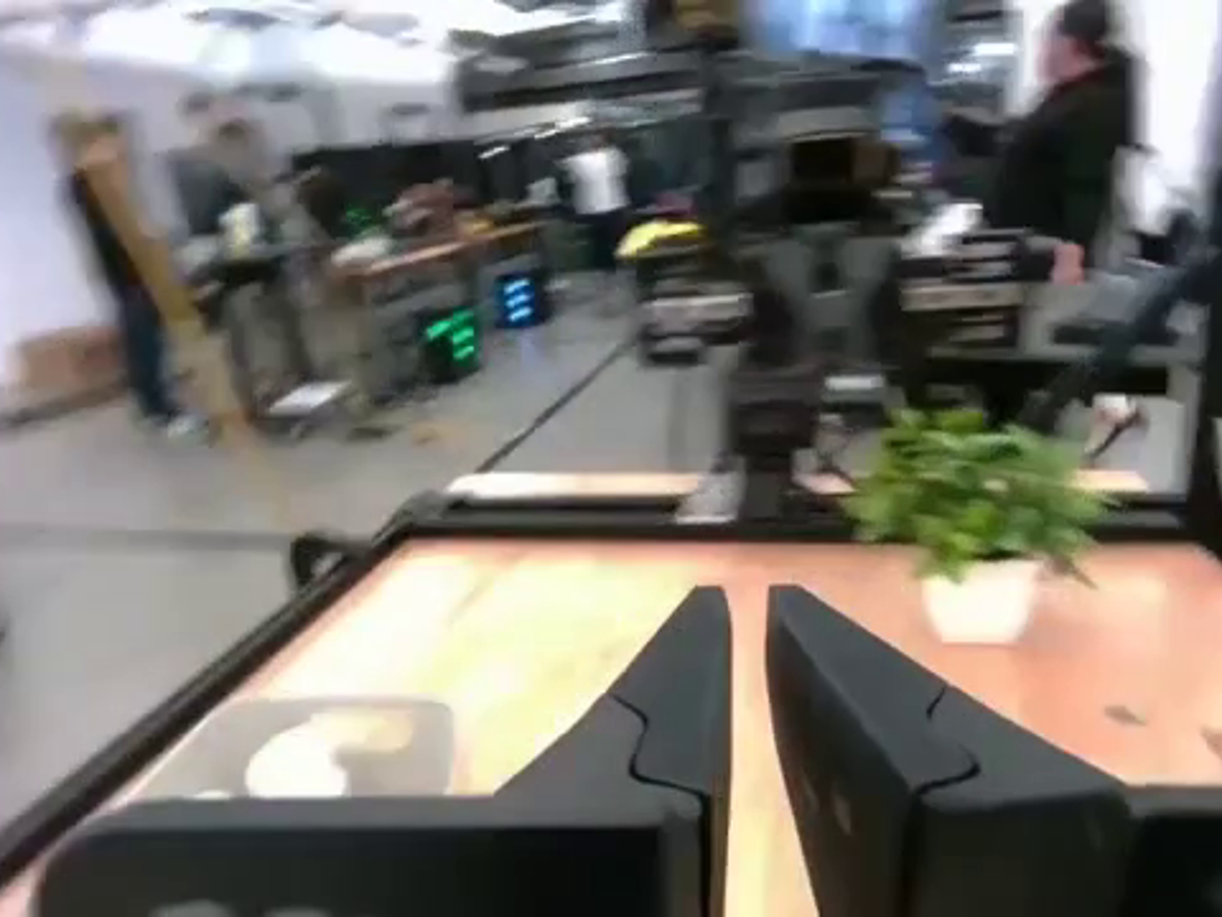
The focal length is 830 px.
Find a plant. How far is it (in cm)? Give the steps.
Location: (971, 492)
Opposite edges: (876, 461), (1083, 547)
Size in the image = sqrt((1083 - 876)**2 + (547 - 461)**2) = 224 px
Real size ~ 13.9 cm
Depth = focal length * real size / size in the image = 830 * 13.9 / 224 = 51.5 cm
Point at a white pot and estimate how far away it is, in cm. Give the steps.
Location: (976, 607)
Opposite edges: (925, 602), (1032, 602)
Size in the image = 1032 - 925 = 107 px
Real size ~ 6.9 cm
Depth = focal length * real size / size in the image = 830 * 6.9 / 107 = 53.5 cm
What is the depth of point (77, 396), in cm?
540.4
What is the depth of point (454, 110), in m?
5.363
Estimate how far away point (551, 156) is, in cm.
551.8
